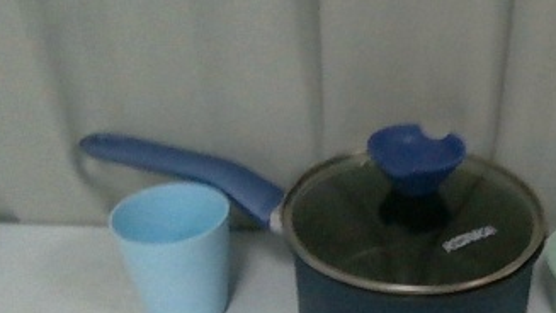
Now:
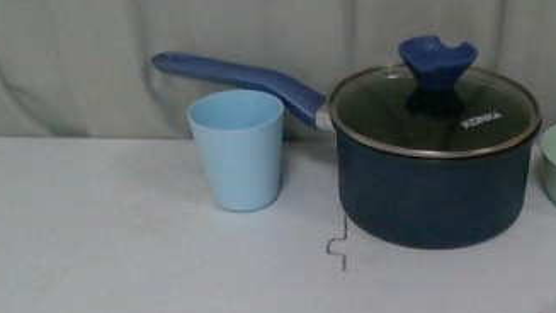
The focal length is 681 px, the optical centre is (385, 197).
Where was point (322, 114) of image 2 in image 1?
[277, 217]
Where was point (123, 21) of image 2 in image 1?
[43, 98]
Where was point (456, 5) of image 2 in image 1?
[444, 83]
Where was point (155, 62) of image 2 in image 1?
[85, 146]
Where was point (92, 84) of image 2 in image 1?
[13, 167]
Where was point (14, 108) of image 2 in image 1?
out of view
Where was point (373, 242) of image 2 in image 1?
out of view
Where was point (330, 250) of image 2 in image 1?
out of view
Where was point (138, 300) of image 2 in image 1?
out of view
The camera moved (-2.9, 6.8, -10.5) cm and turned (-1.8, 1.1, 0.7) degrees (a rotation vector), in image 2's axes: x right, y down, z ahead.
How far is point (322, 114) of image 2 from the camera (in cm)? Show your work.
Match in image 1: (277, 217)
Lens distortion: small
Corrected for the turn = (277, 217) rotated by (1.8, -1.1, -0.7) degrees = (264, 197)
Shift in y = 197 - 114 = 83 px
Pixels from centre = 197 - 197 = 0 px
Depth = (focal length × move down - pixels from centre × move ahead) / shift = (681 × 6.8 - 0 × (-10.5)) / 83 = (4630.8 - 0) / 83 = 4630.8 / 83 = 55.8 cm
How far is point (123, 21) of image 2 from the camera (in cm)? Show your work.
Match in image 1: (43, 98)
Lens distortion: small
Corrected for the turn = (43, 98) rotated by (1.8, -1.1, -0.7) degrees = (23, 79)
Shift in x = 23 - 123 = -100 px
Pixels from centre = 23 - 385 = -362 px
Depth = (focal length × move right - pixels from centre × move ahead) / shift = (681 × (-2.9) - (-362) × (-10.5)) / (-100) = (-1974.9 - 3801) / (-100) = -5775.9 / (-100) = 57.8 cm
